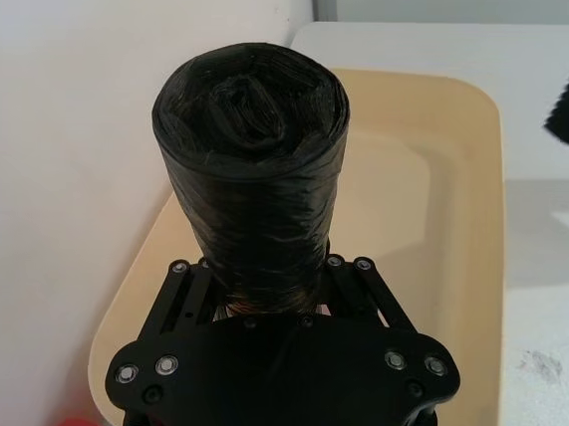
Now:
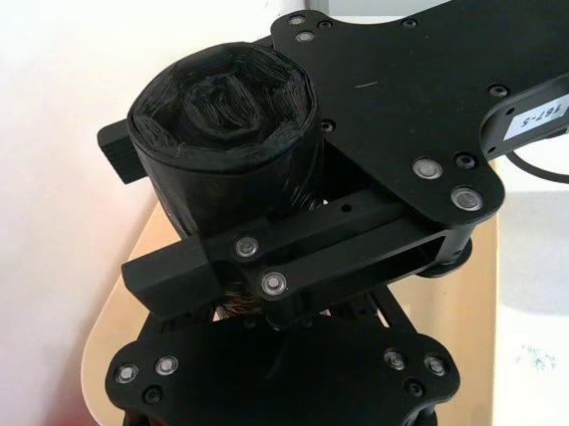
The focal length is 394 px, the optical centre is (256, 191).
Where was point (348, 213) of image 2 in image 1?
moved
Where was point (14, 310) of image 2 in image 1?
[22, 306]
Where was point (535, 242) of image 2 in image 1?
[541, 247]
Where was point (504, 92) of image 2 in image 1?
moved
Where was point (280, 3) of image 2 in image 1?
[287, 7]
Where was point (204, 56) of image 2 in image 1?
[223, 55]
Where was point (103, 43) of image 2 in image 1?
[113, 44]
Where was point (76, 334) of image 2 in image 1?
[81, 333]
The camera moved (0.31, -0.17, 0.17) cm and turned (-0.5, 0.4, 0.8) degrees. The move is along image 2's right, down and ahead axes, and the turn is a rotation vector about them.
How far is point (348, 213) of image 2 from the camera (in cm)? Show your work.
In image 1: it moved, so can't triangulate
Estimated depth ~ 8.6 cm
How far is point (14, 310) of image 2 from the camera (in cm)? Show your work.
In image 1: (22, 306)
Lens distortion: small
With the camera's turn undone = (22, 306) rotated by (0.5, -0.4, -0.8) degrees = (20, 306)
Parallax in x = 20 - 14 = 6 px, too small to triangulate
Estimated depth ~ 23.6 cm
